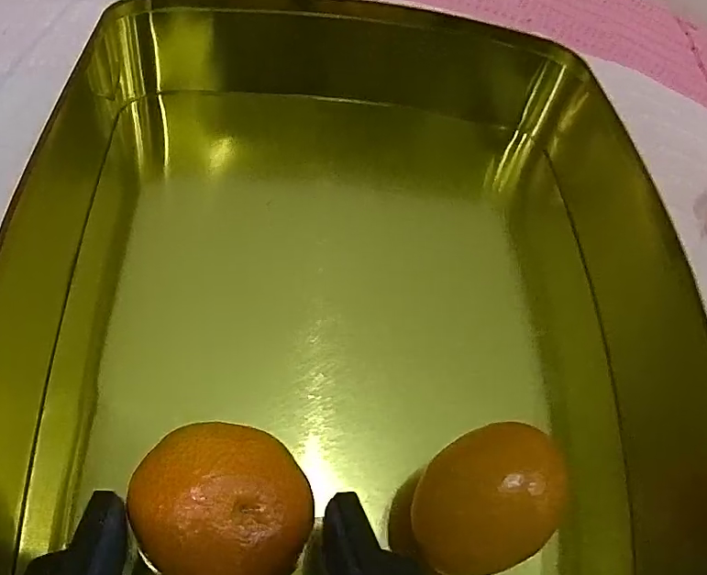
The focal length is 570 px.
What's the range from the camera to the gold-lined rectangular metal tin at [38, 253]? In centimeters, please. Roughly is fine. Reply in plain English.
In camera coordinates, the gold-lined rectangular metal tin at [38, 253] has a depth of 13 cm.
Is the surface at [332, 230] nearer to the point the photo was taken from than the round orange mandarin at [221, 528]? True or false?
false
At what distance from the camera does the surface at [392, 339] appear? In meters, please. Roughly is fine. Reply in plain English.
The surface at [392, 339] lies at roughly 0.17 m from the camera.
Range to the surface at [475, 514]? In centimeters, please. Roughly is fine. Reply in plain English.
The depth of the surface at [475, 514] is 11 cm.
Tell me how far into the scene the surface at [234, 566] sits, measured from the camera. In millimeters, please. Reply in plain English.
In this image, the depth of the surface at [234, 566] is roughly 99 mm.
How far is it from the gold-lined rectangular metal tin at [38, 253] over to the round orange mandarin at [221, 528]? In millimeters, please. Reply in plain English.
The Euclidean distance from the gold-lined rectangular metal tin at [38, 253] to the round orange mandarin at [221, 528] measures 83 mm.
